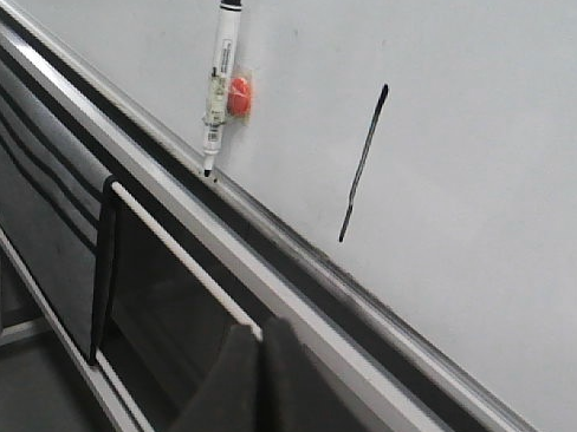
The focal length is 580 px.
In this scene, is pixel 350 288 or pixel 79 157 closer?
pixel 350 288

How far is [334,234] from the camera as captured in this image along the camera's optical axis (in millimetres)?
385

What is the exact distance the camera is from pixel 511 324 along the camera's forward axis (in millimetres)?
301

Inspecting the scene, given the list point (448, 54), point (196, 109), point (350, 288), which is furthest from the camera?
point (196, 109)

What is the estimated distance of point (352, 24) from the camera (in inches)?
13.46

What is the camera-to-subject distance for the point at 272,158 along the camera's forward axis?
418 millimetres

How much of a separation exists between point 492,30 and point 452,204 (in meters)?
0.09

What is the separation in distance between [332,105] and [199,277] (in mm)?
233

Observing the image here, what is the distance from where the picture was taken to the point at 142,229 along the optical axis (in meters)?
0.61

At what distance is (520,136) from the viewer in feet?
0.92

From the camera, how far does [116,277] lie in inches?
27.35

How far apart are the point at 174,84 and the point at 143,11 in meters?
0.08

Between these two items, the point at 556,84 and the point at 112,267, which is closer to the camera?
the point at 556,84

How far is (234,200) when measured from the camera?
1.504 feet

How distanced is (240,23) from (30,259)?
2.113 feet

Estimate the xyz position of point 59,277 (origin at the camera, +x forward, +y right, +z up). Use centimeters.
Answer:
(80.4, -32.1, -8.7)

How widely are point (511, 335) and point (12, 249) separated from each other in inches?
35.10

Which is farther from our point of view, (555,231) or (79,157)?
(79,157)

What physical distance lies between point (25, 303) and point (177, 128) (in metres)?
0.95

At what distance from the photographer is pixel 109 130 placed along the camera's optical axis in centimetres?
60.8

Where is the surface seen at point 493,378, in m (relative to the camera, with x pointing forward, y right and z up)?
(0.314, 0.108, -0.086)

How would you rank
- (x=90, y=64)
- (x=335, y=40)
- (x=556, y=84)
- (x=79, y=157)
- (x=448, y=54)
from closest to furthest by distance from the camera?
(x=556, y=84), (x=448, y=54), (x=335, y=40), (x=90, y=64), (x=79, y=157)

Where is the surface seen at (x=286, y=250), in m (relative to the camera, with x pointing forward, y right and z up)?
(0.419, -0.001, -0.025)
